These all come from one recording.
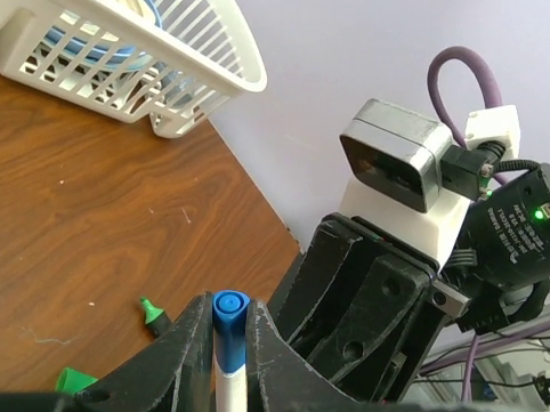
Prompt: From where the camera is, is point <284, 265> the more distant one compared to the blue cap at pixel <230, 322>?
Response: yep

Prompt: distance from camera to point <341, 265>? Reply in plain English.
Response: The depth is 207 millimeters.

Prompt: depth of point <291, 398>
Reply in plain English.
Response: It's about 70 millimeters away.

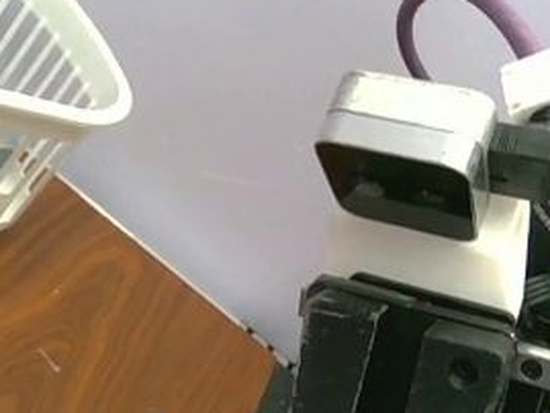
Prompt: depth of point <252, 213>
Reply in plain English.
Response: It's about 853 millimeters away.

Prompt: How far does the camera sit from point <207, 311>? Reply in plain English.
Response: Point <207, 311> sits about 816 millimeters away.

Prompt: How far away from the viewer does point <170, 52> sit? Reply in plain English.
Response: About 817 millimeters.

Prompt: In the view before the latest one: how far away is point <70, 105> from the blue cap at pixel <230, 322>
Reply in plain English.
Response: Estimated: 495 millimeters.

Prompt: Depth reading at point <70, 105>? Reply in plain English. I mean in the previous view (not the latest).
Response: Point <70, 105> sits about 538 millimeters away.

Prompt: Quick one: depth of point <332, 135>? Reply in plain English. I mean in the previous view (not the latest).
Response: 800 millimeters.

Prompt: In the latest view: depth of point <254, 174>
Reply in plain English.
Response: The depth is 839 millimeters.

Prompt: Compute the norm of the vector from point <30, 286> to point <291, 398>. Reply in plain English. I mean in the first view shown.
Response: Best guess: 384 millimeters.

